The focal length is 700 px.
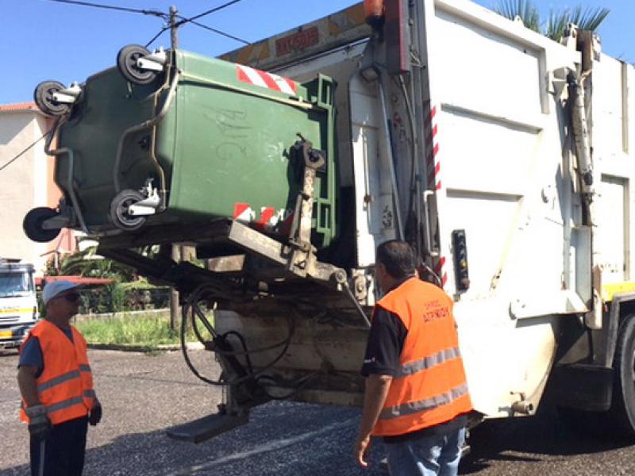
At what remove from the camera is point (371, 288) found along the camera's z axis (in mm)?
3840

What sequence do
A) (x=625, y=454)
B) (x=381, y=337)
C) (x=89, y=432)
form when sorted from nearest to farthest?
(x=381, y=337), (x=625, y=454), (x=89, y=432)

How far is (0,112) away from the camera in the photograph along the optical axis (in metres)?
27.7

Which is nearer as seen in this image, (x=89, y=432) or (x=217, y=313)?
(x=217, y=313)

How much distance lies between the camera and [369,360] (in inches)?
111

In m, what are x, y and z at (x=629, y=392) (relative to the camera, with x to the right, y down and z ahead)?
(2.27, 1.12, 5.11)

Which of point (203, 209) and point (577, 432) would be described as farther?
point (577, 432)

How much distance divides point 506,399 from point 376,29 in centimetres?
233

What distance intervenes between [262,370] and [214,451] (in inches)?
60.4

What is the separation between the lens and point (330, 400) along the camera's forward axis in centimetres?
454

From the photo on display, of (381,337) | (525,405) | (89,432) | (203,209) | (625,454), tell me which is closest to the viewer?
(381,337)

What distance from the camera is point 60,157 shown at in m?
3.74

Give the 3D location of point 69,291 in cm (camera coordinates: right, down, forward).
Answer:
(-143, 31, 406)

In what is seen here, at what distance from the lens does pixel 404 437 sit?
9.50ft

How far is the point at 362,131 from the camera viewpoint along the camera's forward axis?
3.92m

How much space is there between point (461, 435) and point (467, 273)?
1.16 metres

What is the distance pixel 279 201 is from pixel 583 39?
9.48ft

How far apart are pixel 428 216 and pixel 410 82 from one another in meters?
0.76

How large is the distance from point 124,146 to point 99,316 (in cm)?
1736

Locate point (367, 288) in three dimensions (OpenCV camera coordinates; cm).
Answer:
(27, 27, 382)

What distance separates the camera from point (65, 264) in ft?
77.8

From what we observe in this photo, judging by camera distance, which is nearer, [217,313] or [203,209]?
[203,209]

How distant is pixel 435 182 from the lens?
12.8 feet
